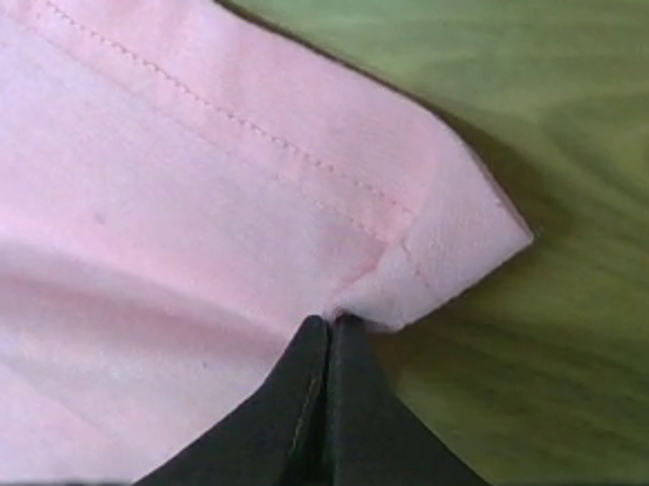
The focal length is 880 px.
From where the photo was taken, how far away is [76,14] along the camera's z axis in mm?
161

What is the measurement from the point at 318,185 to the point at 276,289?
2.2 cm

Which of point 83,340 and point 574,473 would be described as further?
point 83,340

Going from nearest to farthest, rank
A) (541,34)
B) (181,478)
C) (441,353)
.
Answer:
1. (181,478)
2. (541,34)
3. (441,353)

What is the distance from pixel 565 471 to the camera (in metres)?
0.154

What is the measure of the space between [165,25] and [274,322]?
2.24 inches

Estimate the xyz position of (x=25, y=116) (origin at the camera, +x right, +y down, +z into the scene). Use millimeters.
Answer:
(-57, -24, 170)

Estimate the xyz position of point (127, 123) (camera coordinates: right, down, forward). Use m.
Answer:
(-0.036, -0.022, 0.163)

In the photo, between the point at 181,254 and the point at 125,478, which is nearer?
the point at 181,254

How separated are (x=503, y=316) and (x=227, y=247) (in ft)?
0.168

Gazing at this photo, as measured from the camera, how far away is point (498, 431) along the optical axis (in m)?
0.157

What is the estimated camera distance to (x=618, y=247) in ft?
0.461

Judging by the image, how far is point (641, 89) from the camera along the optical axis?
13.3cm

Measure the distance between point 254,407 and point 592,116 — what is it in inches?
2.81

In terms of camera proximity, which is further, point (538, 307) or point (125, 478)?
point (125, 478)

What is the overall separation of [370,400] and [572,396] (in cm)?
5.9

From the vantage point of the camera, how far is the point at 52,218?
0.173 m

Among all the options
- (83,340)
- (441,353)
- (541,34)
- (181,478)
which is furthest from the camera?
(83,340)

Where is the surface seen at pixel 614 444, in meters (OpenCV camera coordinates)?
(0.050, 0.035, 0.150)

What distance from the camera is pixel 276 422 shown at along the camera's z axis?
0.099m

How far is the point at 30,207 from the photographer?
6.87 inches

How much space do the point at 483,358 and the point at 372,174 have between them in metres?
0.038

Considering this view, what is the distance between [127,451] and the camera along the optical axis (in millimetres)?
186
